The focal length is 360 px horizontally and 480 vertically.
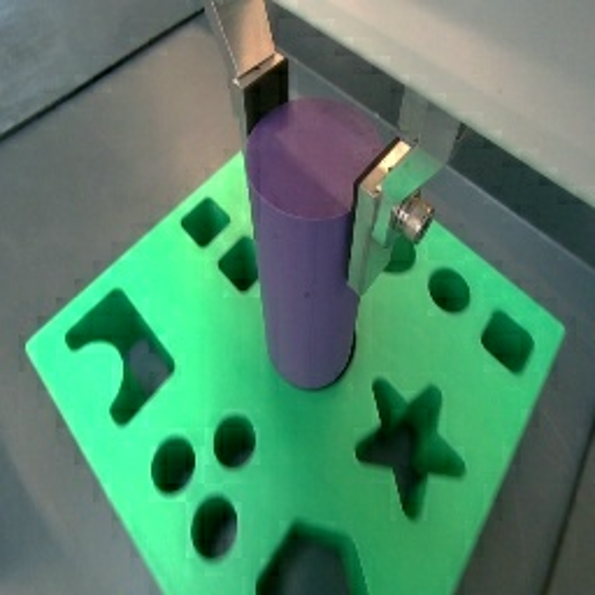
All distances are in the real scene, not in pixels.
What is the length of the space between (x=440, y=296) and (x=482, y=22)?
0.201m

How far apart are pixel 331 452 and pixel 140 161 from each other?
279 millimetres

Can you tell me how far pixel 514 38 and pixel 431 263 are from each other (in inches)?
7.26

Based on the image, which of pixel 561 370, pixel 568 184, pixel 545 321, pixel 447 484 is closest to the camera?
pixel 568 184

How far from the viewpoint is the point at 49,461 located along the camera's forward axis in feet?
0.758

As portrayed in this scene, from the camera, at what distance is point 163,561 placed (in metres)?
0.164

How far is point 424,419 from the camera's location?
0.726ft

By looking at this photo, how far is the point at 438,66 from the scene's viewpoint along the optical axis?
0.237ft

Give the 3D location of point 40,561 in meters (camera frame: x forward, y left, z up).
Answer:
(0.208, 0.145, -0.115)

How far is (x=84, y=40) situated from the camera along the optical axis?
38.8cm

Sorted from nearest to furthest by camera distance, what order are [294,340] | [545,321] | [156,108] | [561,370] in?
[294,340], [545,321], [561,370], [156,108]

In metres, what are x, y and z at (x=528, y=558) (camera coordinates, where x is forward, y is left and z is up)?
(0.212, -0.140, -0.116)

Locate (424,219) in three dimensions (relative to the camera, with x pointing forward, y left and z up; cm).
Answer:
(10.2, -3.8, 1.6)

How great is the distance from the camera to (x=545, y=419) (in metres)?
0.247

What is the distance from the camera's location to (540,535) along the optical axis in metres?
0.217

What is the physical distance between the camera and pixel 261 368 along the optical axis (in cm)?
20.5

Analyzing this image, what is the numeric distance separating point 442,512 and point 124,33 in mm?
466

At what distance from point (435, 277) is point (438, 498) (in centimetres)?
10.7

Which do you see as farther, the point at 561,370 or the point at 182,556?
the point at 561,370

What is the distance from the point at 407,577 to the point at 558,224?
265 millimetres

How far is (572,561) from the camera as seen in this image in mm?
201

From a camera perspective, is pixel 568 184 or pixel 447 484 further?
pixel 447 484

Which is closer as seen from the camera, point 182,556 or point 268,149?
point 268,149
